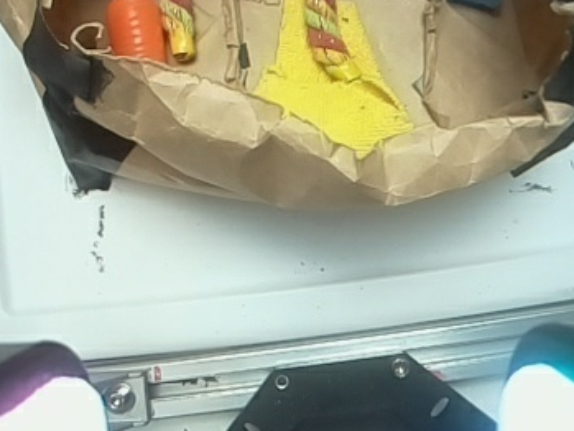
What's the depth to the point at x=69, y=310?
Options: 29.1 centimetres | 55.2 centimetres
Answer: 29.1 centimetres
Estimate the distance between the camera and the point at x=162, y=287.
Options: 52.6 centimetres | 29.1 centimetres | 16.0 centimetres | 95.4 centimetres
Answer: 29.1 centimetres
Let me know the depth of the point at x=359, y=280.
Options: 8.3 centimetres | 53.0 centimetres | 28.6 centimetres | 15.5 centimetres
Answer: 28.6 centimetres
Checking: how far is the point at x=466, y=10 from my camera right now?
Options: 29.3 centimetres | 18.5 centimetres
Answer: 29.3 centimetres
